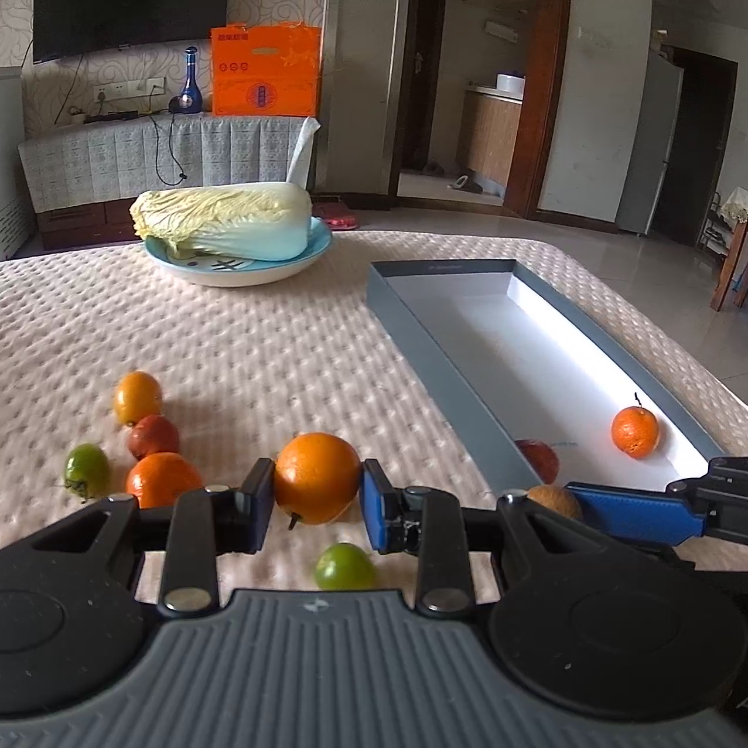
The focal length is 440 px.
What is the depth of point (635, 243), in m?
2.528
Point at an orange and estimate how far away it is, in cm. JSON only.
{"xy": [318, 485], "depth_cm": 13.6}
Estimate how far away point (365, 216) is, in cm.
210.0
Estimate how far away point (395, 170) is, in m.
2.092
